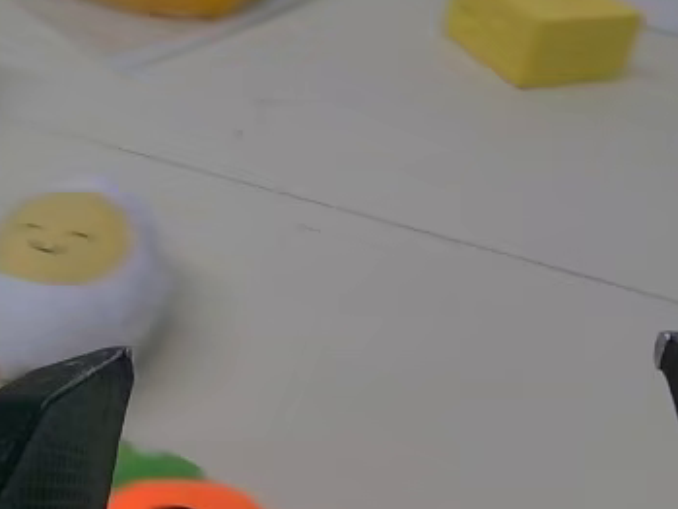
In this image, the depth of the spot at [556, 261] is roughly 356 mm.
The photo places the spot at [554, 80] at a depth of 506 mm.
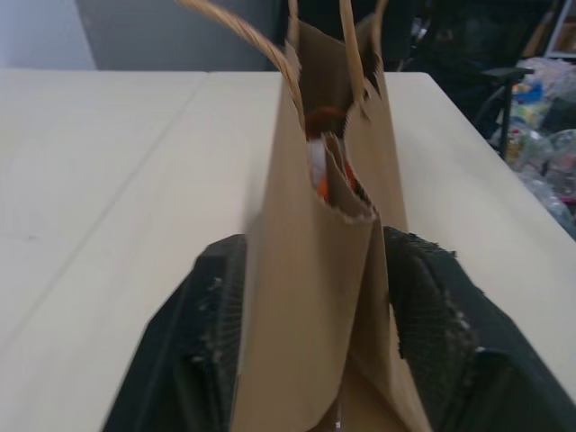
In this image, the depth of the spot at [83, 254] is roughly 260 mm.
The photo places the spot at [402, 353] at a depth of 81 mm.
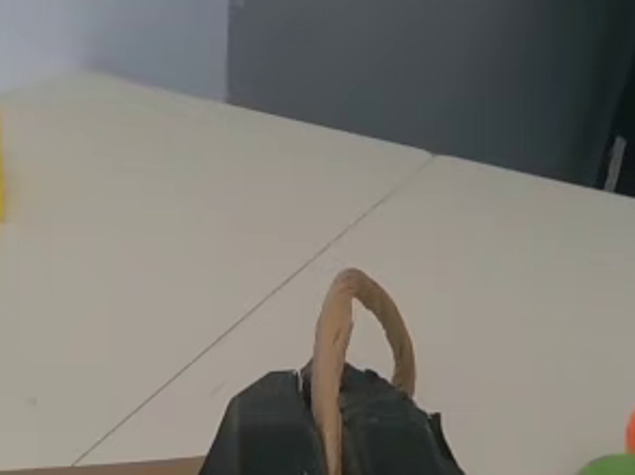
In this image, the depth of the spot at [359, 450] is roughly 71 mm.
The photo places the spot at [78, 409] at a depth of 381 mm.
